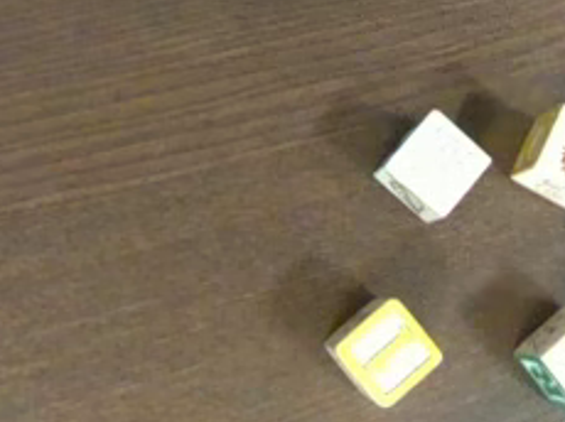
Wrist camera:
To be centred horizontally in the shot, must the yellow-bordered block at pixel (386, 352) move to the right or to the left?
Left.

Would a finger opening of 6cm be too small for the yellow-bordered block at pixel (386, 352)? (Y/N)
N.

